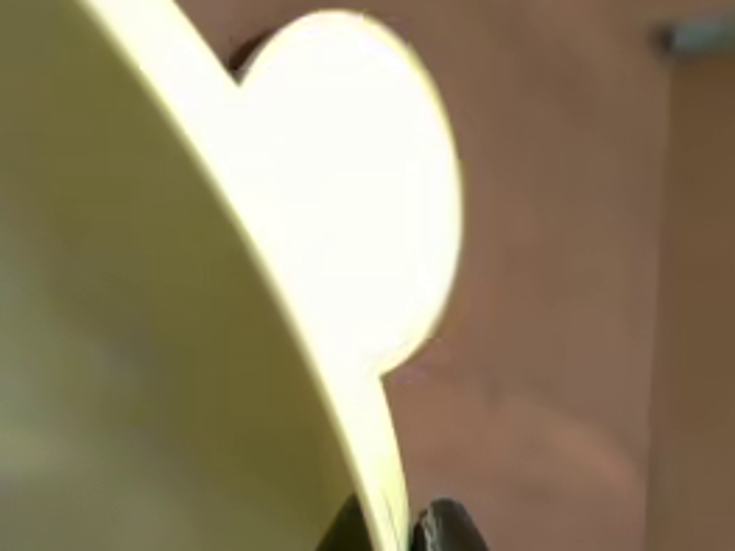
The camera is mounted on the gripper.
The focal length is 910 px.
### what is distance of the spot at [560, 353] to the camera
66.6 cm

### Given the spot at [683, 300] and the spot at [579, 339], return the one closer to the camera.
The spot at [579, 339]

### Of the spot at [663, 269] and the spot at [451, 121], which has the smaller depth?
The spot at [451, 121]

### I'd like to know which is nearer the camera: the spot at [540, 6] or the spot at [714, 317].
The spot at [540, 6]

### how far is it the spot at [540, 6] to the spot at [683, 300]
30.2 cm

